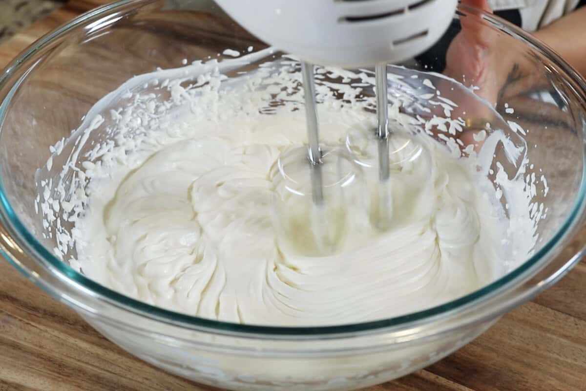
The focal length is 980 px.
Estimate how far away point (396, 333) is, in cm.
43.2
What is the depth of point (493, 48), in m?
0.599
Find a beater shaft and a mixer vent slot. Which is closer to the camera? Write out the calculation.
Beater shaft: pixel (383, 147), depth: about 58.3 cm
Mixer vent slot: pixel (410, 38), depth: about 40.6 cm
Depths: 40.6 < 58.3
Answer: mixer vent slot
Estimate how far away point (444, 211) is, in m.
0.590
